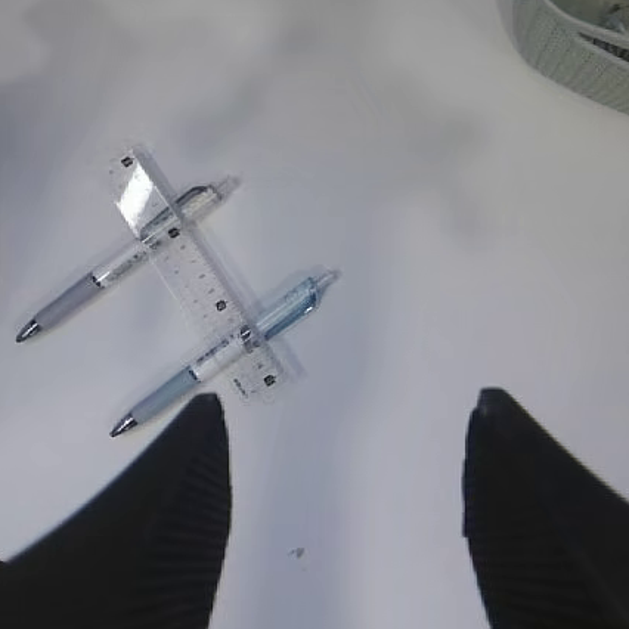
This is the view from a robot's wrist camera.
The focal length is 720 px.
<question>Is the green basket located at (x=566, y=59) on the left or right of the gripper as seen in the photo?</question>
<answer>Right.</answer>
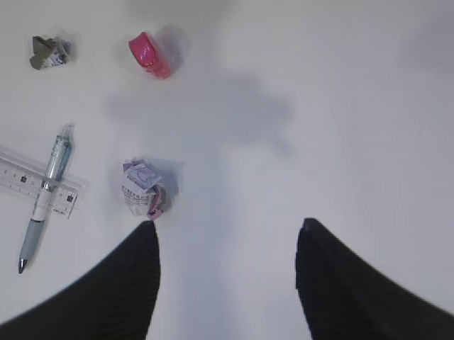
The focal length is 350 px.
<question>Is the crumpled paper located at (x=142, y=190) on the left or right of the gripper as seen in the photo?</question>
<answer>Left.</answer>
